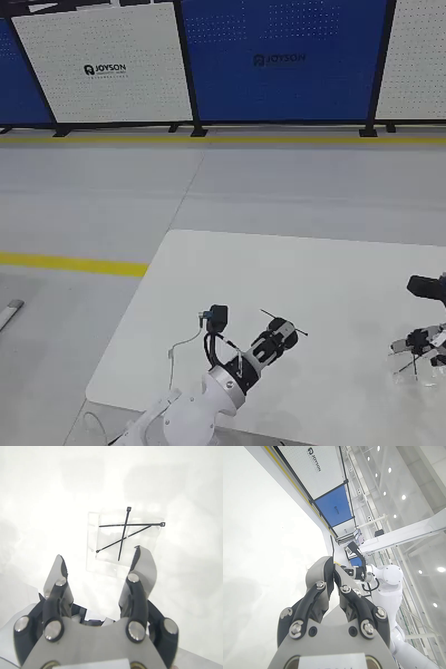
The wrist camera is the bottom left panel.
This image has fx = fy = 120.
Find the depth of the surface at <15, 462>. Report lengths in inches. It's 6.5 in away.
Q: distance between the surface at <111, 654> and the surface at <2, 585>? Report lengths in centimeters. About 233.9 cm, straight-line.
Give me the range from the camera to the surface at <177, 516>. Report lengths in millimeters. Somewhere near 158 mm.
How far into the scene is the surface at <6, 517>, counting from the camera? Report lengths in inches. The camera is 8.3 in from the surface at <6, 517>.
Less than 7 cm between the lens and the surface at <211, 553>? no
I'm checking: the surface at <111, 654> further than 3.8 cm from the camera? yes
